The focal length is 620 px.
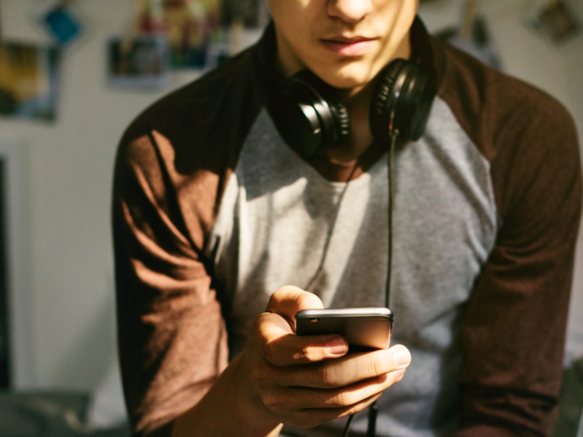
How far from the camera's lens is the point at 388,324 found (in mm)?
497

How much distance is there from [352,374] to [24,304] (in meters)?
1.31

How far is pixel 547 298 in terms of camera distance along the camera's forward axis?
81 cm

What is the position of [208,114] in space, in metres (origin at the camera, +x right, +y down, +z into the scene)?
(-0.11, -0.13, 0.80)

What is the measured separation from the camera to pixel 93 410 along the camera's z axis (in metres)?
1.24

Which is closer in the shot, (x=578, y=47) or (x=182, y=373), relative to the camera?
(x=182, y=373)

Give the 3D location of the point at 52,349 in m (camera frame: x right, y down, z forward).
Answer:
(-0.62, 0.34, 1.63)

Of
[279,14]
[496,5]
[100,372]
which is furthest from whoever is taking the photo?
[100,372]

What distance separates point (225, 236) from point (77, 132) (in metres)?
0.88

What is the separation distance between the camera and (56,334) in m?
1.62

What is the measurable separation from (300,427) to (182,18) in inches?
44.1

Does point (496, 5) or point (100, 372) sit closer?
point (496, 5)

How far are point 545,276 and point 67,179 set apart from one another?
3.82 ft

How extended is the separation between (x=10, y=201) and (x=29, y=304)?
27cm

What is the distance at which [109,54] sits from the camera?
1.47 m

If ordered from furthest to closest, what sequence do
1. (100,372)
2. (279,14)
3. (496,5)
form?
(100,372) > (496,5) > (279,14)

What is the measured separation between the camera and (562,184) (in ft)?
2.59

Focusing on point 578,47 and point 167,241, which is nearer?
point 167,241

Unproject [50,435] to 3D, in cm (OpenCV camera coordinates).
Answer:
(-45, 41, 117)

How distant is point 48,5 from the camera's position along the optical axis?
1.47 meters

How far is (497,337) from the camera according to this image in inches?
31.9

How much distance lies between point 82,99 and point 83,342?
62 centimetres

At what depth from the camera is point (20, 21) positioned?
1484 mm
